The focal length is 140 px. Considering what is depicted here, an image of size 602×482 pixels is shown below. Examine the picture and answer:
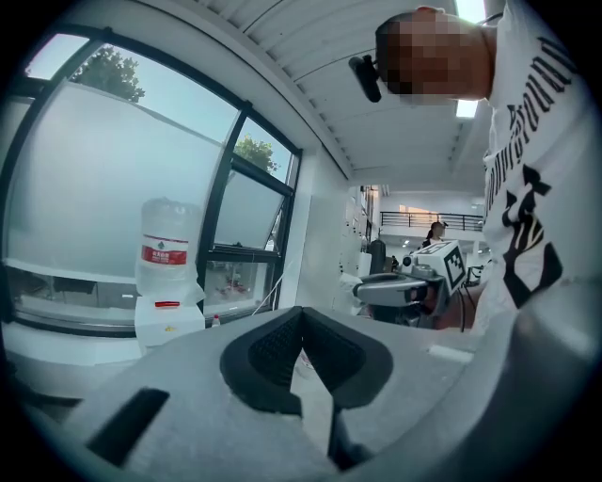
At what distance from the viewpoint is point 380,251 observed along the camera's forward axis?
3059 millimetres

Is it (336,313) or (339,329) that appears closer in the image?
(339,329)

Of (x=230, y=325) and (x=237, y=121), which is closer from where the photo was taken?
(x=230, y=325)

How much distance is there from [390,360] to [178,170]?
1.358 metres

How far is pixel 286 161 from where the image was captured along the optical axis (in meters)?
1.766

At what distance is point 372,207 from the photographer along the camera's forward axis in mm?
5646

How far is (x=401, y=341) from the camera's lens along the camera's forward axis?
0.048 m

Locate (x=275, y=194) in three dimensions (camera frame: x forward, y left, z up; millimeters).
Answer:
(1652, 316, 545)

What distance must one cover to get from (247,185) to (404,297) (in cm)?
150.5

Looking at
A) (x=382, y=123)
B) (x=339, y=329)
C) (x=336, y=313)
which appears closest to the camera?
(x=339, y=329)

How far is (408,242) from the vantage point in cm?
571.0

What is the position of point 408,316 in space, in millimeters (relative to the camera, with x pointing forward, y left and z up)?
(176, -169, -122)

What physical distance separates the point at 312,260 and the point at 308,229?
34.8cm

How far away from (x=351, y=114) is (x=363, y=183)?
4.487 feet

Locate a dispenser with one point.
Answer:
(165, 259)

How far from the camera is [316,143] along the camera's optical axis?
1.715 m

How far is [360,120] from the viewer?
1395mm

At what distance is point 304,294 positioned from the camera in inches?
57.66
